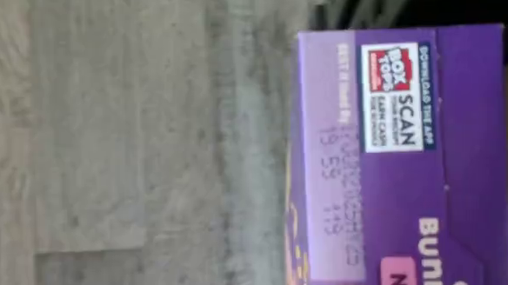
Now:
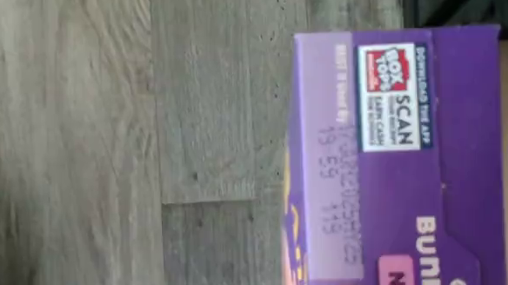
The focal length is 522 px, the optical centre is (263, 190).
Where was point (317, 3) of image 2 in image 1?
[219, 26]
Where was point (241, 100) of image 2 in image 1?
[131, 134]
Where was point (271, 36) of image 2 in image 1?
[166, 64]
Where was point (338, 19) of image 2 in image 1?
[243, 44]
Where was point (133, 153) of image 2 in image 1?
[5, 195]
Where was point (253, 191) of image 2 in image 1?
[144, 238]
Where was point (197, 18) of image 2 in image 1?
[82, 43]
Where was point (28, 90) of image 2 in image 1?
out of view
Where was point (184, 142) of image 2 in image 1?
[64, 183]
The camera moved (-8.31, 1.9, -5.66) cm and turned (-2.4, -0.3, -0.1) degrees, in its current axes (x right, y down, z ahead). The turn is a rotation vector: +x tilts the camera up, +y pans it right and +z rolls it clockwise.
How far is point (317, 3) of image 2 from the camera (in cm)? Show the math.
Match in image 1: (219, 26)
Lens distortion: small
Corrected for the turn = (219, 26) rotated by (2.4, 0.3, 0.1) degrees = (221, 2)
Disparity in x = 221 - 317 = -96 px
Pixels from centre = 221 - 263 = -42 px
Depth = (focal length * move right - pixels from centre * move ahead) / disparity = (522 * (-8.31) - (-42) * (-5.66)) / (-96) = (-4337.82 - 237.72) / (-96) = -4575.54 / (-96) = 47.7 cm
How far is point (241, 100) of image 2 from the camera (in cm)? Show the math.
Match in image 1: (131, 134)
Lens distortion: small
Corrected for the turn = (131, 134) rotated by (2.4, 0.3, 0.1) degrees = (133, 112)
Disparity in x = 133 - 241 = -108 px
Pixels from centre = 133 - 263 = -130 px
Depth = (focal length * move right - pixels from centre * move ahead) / disparity = (522 * (-8.31) - (-130) * (-5.66)) / (-108) = (-4337.82 - 735.8) / (-108) = -5073.62 / (-108) = 47.0 cm
